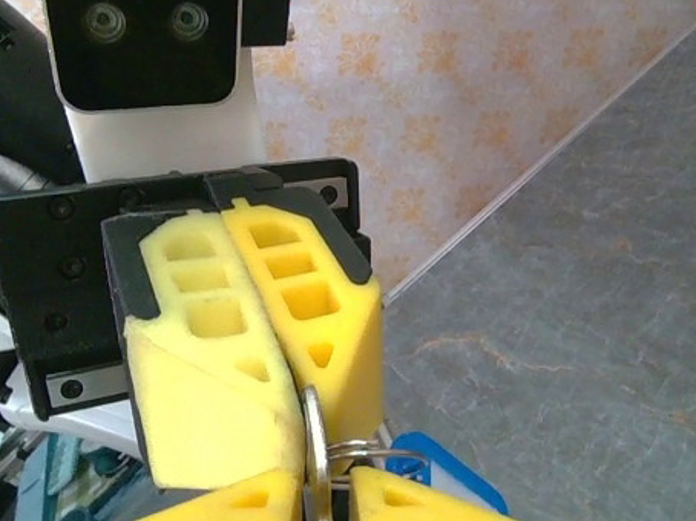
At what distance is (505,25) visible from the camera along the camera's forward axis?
70.0 cm

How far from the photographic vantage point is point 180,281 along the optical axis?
11.8 centimetres

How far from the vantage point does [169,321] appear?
0.348 ft

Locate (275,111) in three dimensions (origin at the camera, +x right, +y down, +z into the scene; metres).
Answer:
(-0.082, -0.167, 0.671)

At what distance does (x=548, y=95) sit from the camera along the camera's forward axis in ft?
2.474

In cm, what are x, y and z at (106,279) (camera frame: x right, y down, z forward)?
(-6.3, 0.5, 15.3)

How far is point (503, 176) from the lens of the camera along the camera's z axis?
0.787 m

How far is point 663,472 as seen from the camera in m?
0.404

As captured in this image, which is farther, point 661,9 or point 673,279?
point 661,9

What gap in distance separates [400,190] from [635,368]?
37.2cm

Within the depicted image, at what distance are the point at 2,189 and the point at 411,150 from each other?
0.571 m

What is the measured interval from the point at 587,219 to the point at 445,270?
164 mm

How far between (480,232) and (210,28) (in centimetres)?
58.7

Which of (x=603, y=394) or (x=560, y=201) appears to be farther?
(x=560, y=201)

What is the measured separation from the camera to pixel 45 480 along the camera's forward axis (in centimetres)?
96.2

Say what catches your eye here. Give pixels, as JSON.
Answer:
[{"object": "keyring", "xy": [316, 448]}]

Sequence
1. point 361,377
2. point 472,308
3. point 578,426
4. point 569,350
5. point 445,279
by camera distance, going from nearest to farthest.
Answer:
point 361,377 → point 578,426 → point 569,350 → point 472,308 → point 445,279

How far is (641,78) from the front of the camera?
681 millimetres
